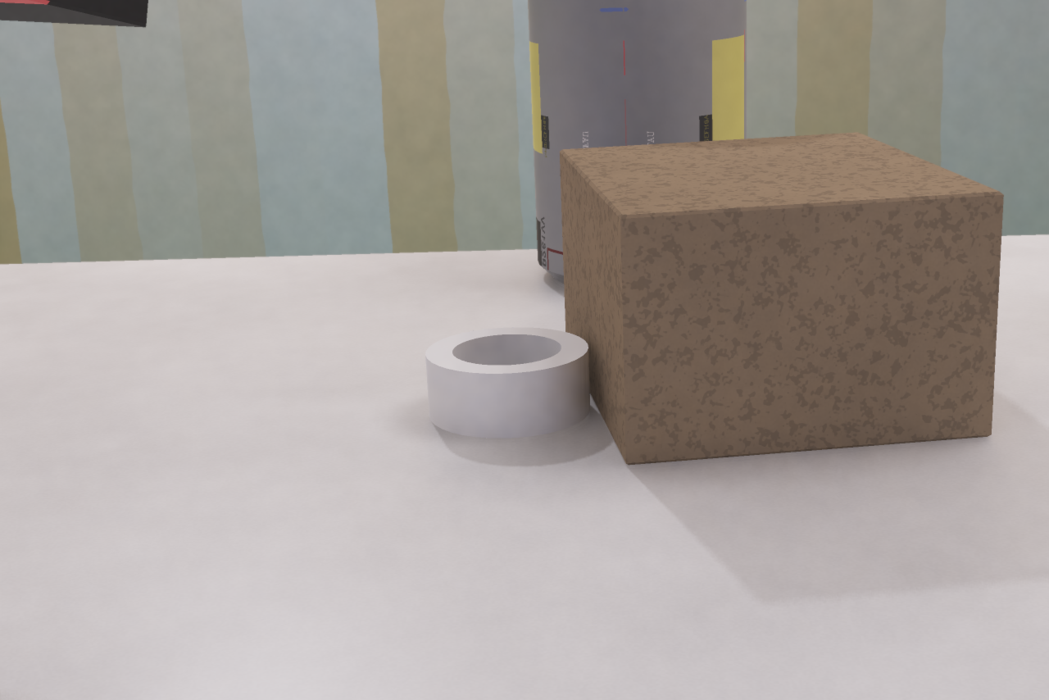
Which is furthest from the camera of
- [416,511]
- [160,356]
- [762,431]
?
[160,356]

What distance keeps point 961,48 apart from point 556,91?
306.3 centimetres

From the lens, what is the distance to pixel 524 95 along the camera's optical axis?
357.3 cm

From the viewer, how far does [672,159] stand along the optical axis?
1.484 feet

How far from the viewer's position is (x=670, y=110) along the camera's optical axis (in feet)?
1.779

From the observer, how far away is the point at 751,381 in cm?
38.9

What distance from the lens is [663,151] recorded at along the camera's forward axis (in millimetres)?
468

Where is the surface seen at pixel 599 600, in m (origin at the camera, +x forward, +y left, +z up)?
(0.316, -0.016, -0.053)

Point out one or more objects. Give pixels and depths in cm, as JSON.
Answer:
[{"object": "box", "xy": [780, 294], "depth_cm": 38.3}]

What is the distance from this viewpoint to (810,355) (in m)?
0.389

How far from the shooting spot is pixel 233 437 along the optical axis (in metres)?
0.427

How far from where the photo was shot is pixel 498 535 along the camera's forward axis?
13.84 inches

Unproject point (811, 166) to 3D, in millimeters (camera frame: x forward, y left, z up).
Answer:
(430, -83, 53)

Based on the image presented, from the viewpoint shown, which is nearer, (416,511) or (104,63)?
(416,511)

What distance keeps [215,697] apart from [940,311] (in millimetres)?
213

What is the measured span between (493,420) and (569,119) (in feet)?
0.575

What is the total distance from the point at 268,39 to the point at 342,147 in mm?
315

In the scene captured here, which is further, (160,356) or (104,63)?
(104,63)
